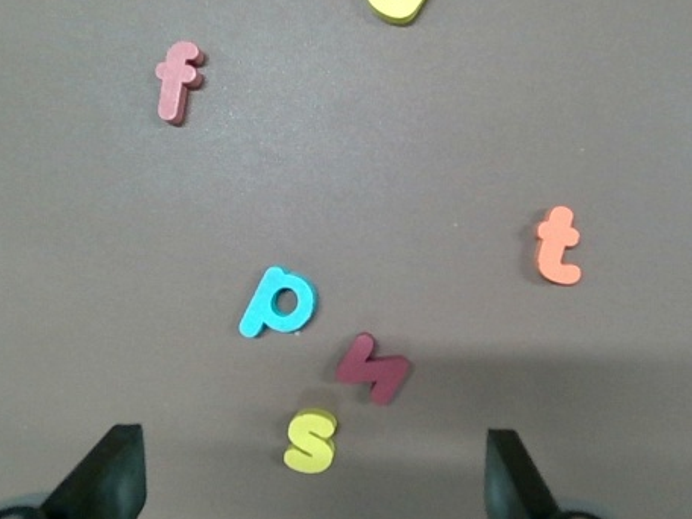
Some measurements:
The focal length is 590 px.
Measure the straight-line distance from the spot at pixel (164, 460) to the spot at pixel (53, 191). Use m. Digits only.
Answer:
0.126
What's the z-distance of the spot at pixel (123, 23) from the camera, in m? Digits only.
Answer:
0.250
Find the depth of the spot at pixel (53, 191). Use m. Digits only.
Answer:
0.256
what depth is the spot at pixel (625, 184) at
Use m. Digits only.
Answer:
0.238
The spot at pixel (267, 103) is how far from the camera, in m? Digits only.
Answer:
0.247
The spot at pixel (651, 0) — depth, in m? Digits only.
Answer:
0.233
